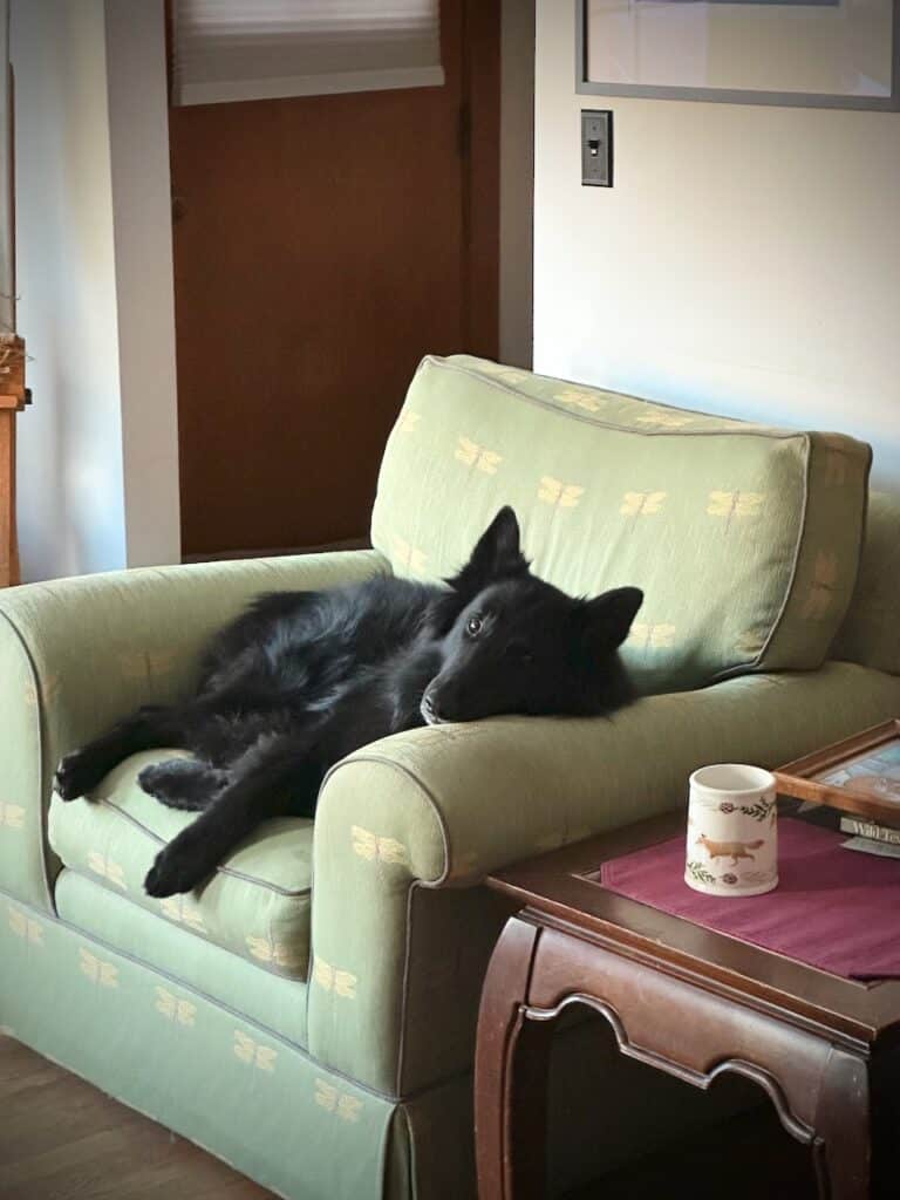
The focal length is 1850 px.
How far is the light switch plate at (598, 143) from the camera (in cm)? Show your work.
Opposite edges: (597, 109), (596, 187)
Real size ~ 13.3 cm
Size in the image = sqrt((597 - 596)**2 + (187 - 109)**2) = 78 px
Depth = focal length * real size / size in the image = 1850 * 13.3 / 78 = 315.4 cm
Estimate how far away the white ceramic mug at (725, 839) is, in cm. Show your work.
Opposite edges: (731, 764), (731, 898)
Real size ~ 13.7 cm
Size in the image = 898 - 764 = 134 px
Depth = focal length * real size / size in the image = 1850 * 13.7 / 134 = 189.1 cm
